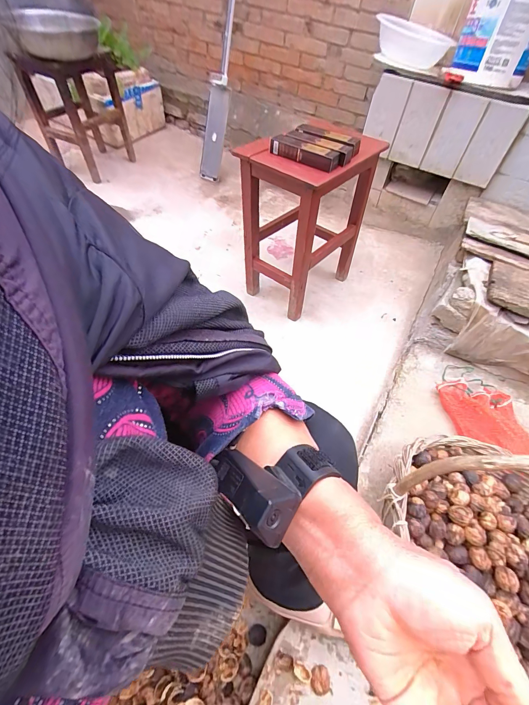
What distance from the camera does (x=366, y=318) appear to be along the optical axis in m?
1.27

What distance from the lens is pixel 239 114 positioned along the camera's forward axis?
201.7cm

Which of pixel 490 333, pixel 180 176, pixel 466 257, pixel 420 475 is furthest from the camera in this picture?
pixel 180 176

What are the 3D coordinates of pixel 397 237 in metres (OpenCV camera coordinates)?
(0.724, -0.628, 1.647)

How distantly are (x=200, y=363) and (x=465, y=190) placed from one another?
1.72 meters

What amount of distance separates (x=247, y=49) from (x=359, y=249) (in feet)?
4.53

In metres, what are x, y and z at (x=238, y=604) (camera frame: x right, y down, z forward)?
(-0.014, 0.146, 0.189)

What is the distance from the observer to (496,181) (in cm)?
132.2

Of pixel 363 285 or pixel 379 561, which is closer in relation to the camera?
pixel 379 561

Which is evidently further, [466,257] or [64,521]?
[466,257]

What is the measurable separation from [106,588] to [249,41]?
2.42 m

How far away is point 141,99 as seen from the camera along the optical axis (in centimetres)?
199.4

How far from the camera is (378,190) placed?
1546 millimetres

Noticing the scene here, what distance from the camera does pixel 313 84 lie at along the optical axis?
5.694ft

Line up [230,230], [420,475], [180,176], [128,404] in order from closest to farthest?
[128,404] < [420,475] < [230,230] < [180,176]

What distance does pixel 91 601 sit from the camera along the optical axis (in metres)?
0.13

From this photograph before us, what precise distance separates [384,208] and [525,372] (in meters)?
1.09

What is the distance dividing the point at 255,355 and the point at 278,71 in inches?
86.23

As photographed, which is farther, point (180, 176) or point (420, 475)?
point (180, 176)

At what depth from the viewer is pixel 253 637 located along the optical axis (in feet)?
2.04

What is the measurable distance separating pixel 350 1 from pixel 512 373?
191.4 centimetres

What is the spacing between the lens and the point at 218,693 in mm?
568

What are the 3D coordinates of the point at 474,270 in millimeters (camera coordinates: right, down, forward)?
(711, -279, 1016)
